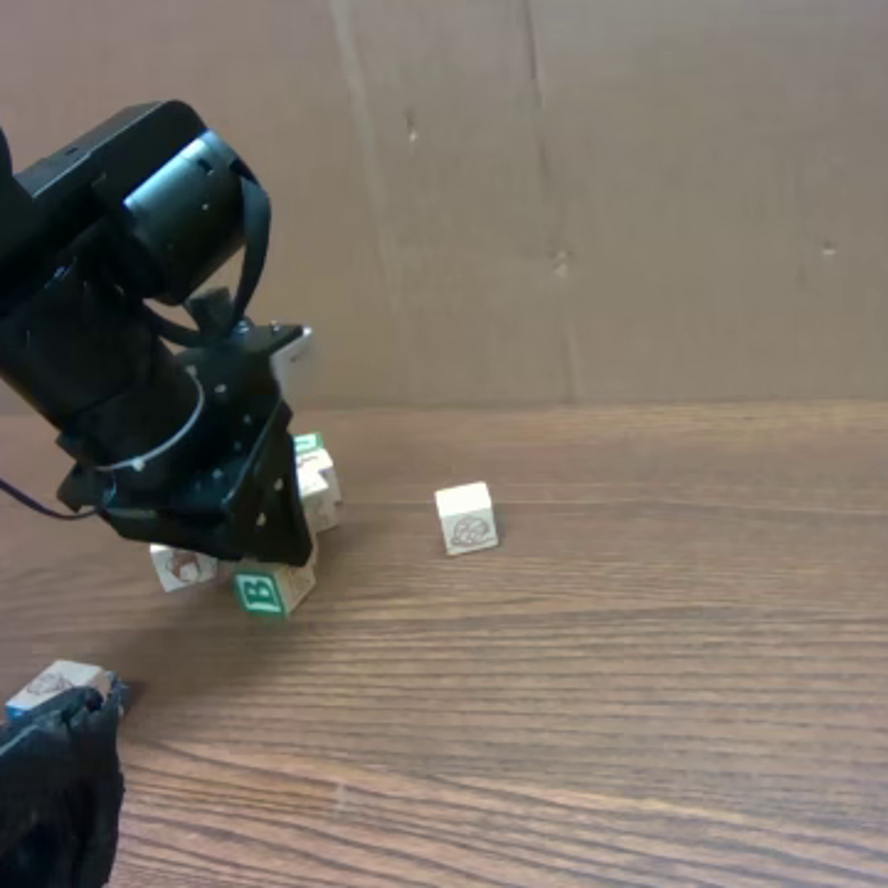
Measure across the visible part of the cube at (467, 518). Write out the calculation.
Real span ≈ 3.8 cm
Endpoints: (460, 486), (474, 548)
Span in pixels = √((474 − 460)² + (548 − 486)²) = 64 px
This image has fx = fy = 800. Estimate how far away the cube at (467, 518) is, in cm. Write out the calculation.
Depth = focal length × real span / span in pixels = 800 × 3.8 / 64 = 47.5 cm
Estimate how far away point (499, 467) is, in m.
0.57
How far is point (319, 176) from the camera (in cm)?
62.9
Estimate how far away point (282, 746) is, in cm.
35.0
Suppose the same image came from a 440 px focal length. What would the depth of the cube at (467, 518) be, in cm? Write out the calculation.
Depth = focal length × real span / span in pixels = 440 × 3.8 / 64 = 26.1 cm
